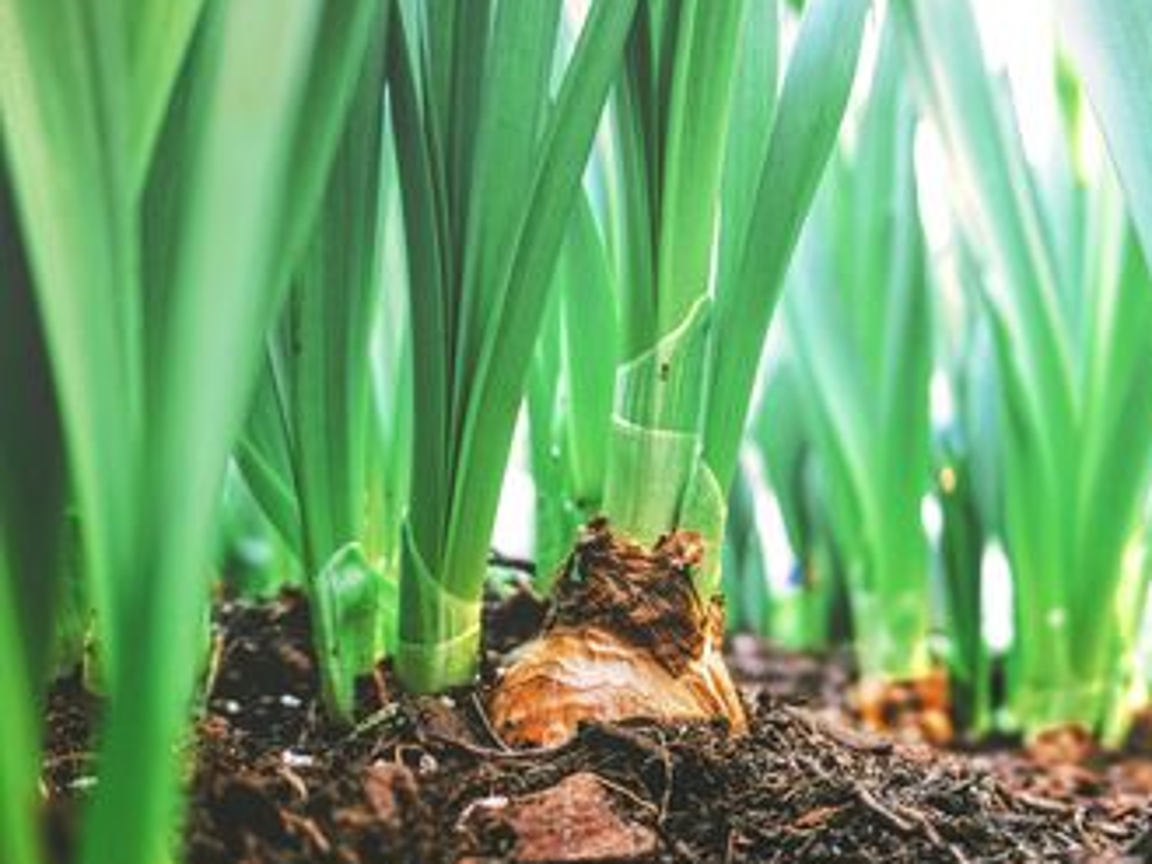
What depth would a depth sensor at the camera report for the green stalk located at column 337, row 404? Answer in centimetres. Format: JSON
Answer: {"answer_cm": 41.1}
